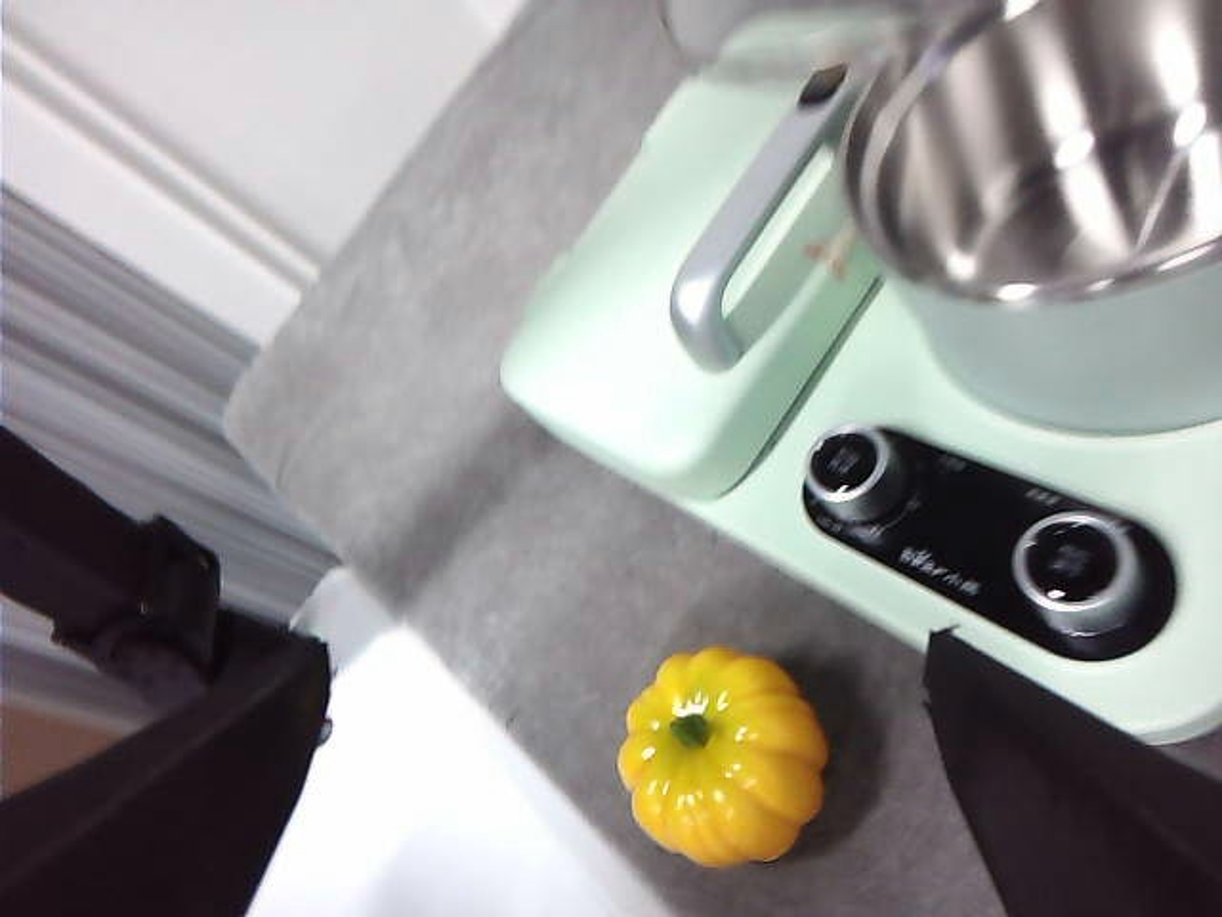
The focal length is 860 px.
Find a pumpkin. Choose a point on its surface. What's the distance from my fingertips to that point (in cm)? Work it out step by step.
Where the fingertips would meet: at (633, 662), depth ≈ 12.3 cm
Pumpkin: at (726, 757), depth ≈ 31.8 cm
Ahead = object depth - fingertip depth = 31.8 - 12.3 = 19.5 cm
Right of the fingertips ≈ 3.6 cm
Down from the fingertips ≈ 8.1 cm
Distance = √(ahead² + right² + down²) = √(19.5² + 3.6² + 8.1²) = 21.4 cm
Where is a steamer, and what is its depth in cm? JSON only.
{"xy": [1089, 354], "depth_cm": 25.0}
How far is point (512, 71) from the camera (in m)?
0.818
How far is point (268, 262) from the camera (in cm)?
144.2
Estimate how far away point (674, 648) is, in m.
0.416
